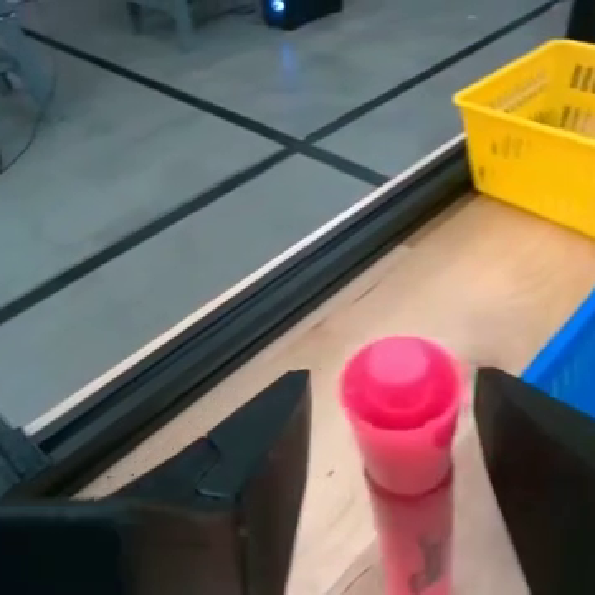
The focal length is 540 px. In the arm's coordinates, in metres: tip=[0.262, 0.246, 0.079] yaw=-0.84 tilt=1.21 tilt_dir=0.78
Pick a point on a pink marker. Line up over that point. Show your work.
Pink marker: pixel (402, 379)
Where the gripper would land: (420, 578)
Offset right in the picture ≈ 0.001 m
Offset up in the picture ≈ -0.018 m, ignoring height (the point only appears above the landing spot because of the viewpoint)
Picture right, in the arm's axes = (cos(yaw), sin(yaw)) = (cos(-0.84), sin(-0.84)) = (0.667, -0.745)
Picture up, in the arm's axes = (-sin(yaw), cos(yaw)) = (0.745, 0.667)
Move = offset right × picture right + offset up × picture up = 0.001 × (0.667, -0.745) + (-0.018) × (0.745, 0.667) = (-0.013, -0.013) m
New position = tip + move = (0.262, 0.246) + (-0.013, -0.013) = (0.249, 0.233) m
Length of the move = √((-0.013)² + (-0.013)²) = 0.018 m
Lined up to begin with (within 0.02 m)? 0.018 < 0.02, so yes
